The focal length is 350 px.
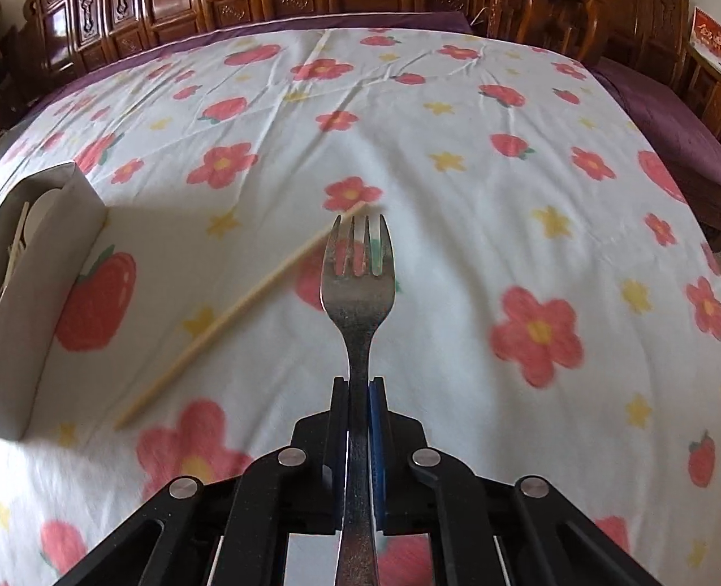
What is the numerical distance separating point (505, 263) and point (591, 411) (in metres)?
0.094

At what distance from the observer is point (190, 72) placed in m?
0.371

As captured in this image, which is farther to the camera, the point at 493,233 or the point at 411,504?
the point at 493,233

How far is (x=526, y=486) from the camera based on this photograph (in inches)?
2.54

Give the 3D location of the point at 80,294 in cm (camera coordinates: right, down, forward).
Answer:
(-19.6, 0.0, 18.6)

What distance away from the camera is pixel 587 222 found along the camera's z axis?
0.663 ft

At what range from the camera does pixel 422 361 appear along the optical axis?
158 mm

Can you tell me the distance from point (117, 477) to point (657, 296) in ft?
1.112

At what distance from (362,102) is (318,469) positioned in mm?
295

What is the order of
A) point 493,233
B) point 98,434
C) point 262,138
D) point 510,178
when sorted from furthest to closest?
point 262,138 > point 510,178 > point 493,233 > point 98,434

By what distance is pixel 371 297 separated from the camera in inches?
4.89

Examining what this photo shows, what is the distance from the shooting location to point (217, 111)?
29.2 centimetres

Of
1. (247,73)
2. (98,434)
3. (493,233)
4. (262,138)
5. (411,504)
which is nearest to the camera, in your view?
(411,504)

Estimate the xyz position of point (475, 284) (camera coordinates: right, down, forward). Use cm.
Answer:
(6.1, -0.5, 17.9)

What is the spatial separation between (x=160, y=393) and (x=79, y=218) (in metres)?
0.154

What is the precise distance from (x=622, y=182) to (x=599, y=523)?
262mm

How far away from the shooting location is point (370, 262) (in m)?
0.131

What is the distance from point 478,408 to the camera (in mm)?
145

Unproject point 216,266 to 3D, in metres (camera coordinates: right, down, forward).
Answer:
(-0.084, -0.016, 0.191)

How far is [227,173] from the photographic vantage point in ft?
0.771

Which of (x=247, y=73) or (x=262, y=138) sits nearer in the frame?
(x=262, y=138)

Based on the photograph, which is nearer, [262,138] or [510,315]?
[510,315]

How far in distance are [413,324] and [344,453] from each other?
9.4 centimetres
